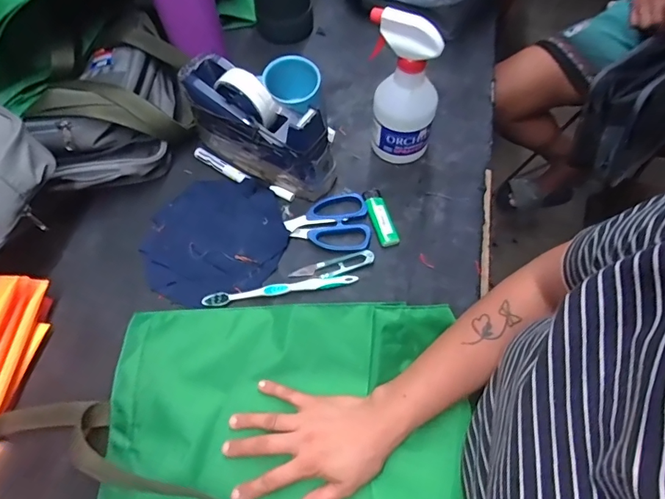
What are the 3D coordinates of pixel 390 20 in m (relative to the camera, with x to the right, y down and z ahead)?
(0.061, -0.241, 0.458)

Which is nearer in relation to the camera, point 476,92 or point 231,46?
point 476,92

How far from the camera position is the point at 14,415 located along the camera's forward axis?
42.5 cm

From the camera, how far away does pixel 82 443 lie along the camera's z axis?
40.2 cm

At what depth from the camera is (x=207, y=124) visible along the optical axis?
563 mm

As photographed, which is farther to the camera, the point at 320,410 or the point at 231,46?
the point at 231,46

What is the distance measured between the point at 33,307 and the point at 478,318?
0.464 metres

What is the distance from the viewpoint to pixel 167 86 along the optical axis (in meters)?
0.635

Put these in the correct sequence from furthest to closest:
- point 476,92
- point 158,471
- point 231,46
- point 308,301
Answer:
point 231,46 → point 476,92 → point 308,301 → point 158,471

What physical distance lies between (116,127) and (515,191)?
1.140 m

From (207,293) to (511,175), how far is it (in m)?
1.107

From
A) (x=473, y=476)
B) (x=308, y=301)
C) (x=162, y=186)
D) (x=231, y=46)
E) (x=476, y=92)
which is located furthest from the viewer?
(x=231, y=46)

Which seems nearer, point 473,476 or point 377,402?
point 473,476

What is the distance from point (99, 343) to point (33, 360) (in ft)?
0.209

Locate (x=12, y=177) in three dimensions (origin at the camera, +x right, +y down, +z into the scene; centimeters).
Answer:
(-31.5, -7.1, 42.9)

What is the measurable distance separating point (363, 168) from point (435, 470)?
1.241 ft

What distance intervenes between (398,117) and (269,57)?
351mm

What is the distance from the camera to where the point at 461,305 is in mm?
505

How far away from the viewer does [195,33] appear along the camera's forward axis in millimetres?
589

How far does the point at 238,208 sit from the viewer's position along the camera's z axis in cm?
55.9

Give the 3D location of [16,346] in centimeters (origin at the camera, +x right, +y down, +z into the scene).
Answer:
(-32.5, 10.0, 44.9)

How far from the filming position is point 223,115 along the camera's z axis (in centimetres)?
53.1

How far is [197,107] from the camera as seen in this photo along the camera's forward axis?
54.5cm
